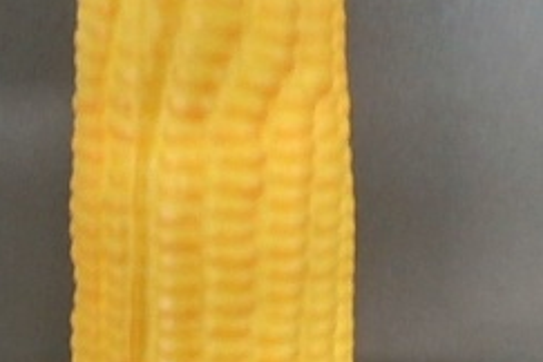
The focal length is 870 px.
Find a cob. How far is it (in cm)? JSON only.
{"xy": [211, 193], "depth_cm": 13.0}
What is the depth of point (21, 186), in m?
0.173
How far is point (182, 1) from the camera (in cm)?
12.5
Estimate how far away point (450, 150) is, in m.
0.169
